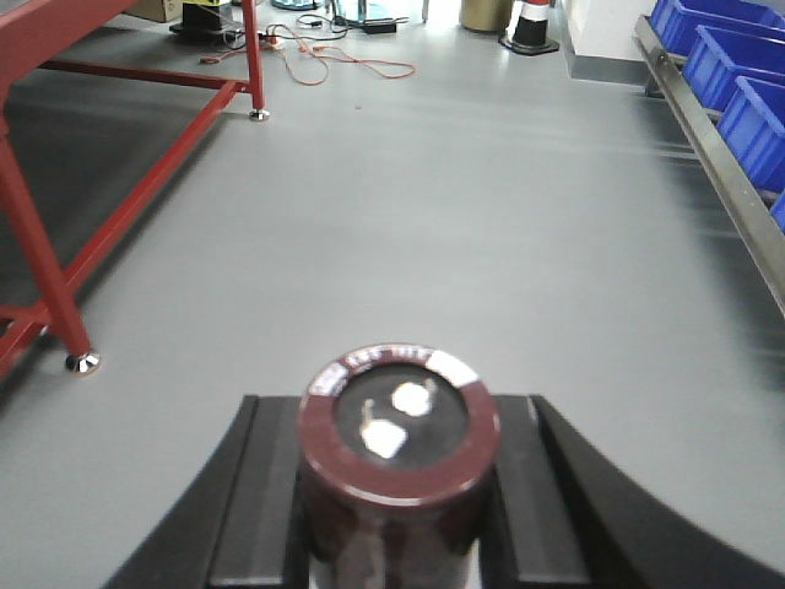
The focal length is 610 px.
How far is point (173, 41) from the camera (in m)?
2.82
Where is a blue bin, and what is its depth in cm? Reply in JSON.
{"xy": [675, 19], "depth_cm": 215.7}
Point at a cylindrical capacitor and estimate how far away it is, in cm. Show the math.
Location: (399, 420)
Edge pixels: (301, 466), (491, 466)
Size in pixels = 491 - 301 = 190 px
Actual size ~ 3.1 cm
Depth = focal length * actual size / size in pixels = 610 * 3.1 / 190 = 10.0 cm
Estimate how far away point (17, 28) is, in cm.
111.6
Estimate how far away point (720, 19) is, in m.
2.13
